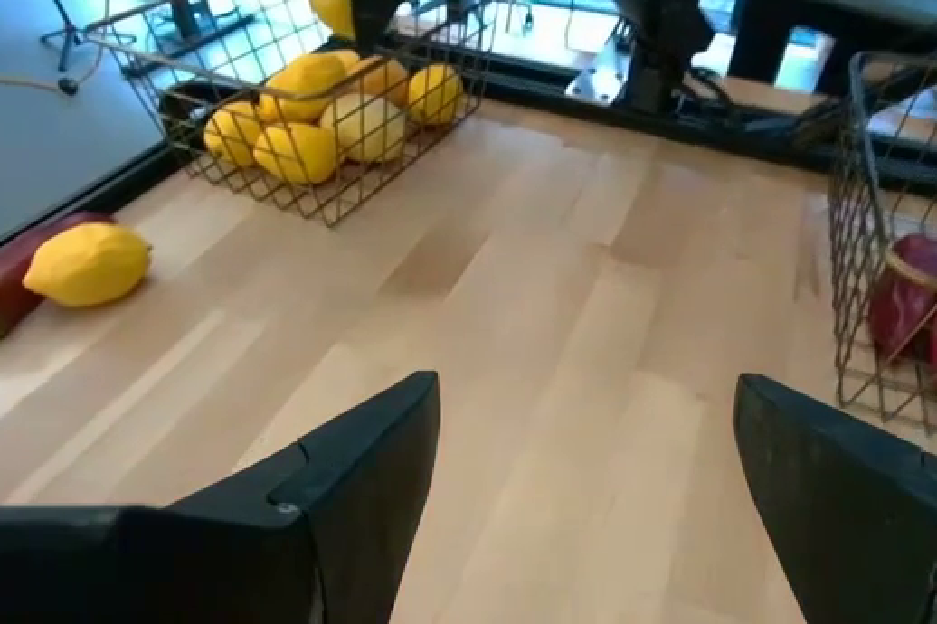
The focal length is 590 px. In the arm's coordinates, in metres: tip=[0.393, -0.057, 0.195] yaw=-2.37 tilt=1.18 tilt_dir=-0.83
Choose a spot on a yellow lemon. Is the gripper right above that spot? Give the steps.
Yellow lemon: at (93, 261)
Where the gripper would land: below the image
Offset right in the image ≈ -0.278 m
Offset up in the image ≈ 0.225 m
Image right, in the arm's axes = (cos(yaw), sin(yaw)) = (cos(-2.37), sin(-2.37)) = (-0.717, -0.697)
Image up, in the arm's axes = (-sin(yaw), cos(yaw)) = (0.697, -0.717)
Move = offset right × image right + offset up × image up = -0.278 × (-0.717, -0.697) + 0.225 × (0.697, -0.717) = (0.356, 0.032) m
New position = tip + move = (0.393, -0.057) + (0.356, 0.032) = (0.749, -0.025) m
Length of the move = √(0.356² + 0.032²) = 0.357 m
Lined up (within 0.02 m)? 0.357 ≥ 0.02, so no
